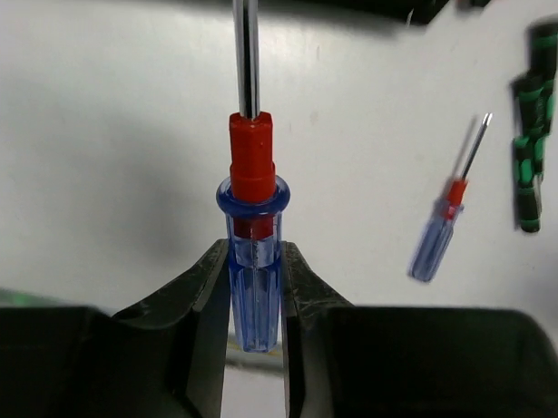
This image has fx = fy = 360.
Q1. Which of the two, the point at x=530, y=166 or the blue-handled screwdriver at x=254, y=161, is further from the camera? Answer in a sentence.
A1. Between the point at x=530, y=166 and the blue-handled screwdriver at x=254, y=161, the object deeper in the scene is the point at x=530, y=166.

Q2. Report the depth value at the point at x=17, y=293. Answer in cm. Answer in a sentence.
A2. The point at x=17, y=293 has a depth from the camera of 26.4 centimetres.

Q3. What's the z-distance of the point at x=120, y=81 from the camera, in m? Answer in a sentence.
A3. The camera sees the point at x=120, y=81 at a depth of 0.230 metres.

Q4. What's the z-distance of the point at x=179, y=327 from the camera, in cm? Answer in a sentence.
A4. Relative to the camera, the point at x=179, y=327 sits at a depth of 6.4 centimetres.

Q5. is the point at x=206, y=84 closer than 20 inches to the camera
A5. yep

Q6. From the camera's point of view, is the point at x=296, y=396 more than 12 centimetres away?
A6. nope

